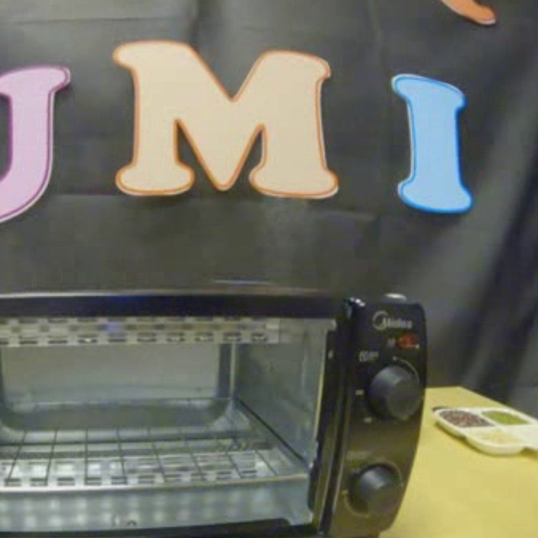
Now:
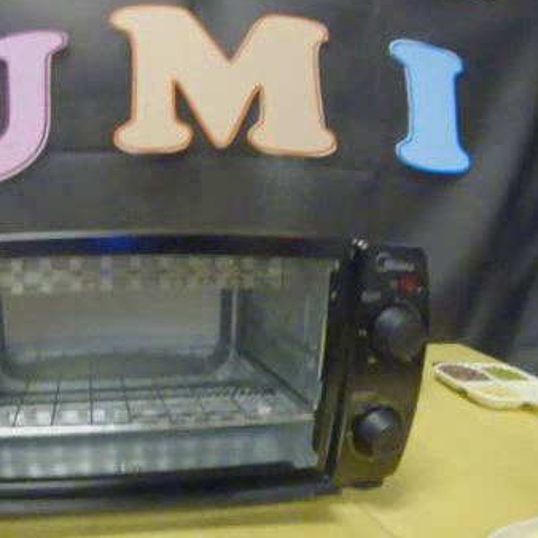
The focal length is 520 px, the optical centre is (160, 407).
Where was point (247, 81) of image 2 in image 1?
[249, 121]
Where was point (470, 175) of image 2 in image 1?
[472, 214]
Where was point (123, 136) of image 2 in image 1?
[125, 177]
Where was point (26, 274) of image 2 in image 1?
[23, 328]
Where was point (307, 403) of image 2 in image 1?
[303, 461]
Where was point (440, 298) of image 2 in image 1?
[440, 346]
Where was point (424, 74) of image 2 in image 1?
[426, 110]
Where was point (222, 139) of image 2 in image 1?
[223, 181]
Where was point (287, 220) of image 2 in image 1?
[288, 265]
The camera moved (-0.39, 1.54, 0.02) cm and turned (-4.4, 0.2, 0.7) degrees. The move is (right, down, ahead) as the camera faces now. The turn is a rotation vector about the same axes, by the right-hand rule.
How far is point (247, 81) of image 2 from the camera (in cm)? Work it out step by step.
Match in image 1: (249, 121)
Lens distortion: too large to triangulate
Estimated depth ~ 62.5 cm
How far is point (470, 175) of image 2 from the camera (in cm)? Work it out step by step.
Match in image 1: (472, 214)
Lens distortion: too large to triangulate
Estimated depth ~ 70.7 cm
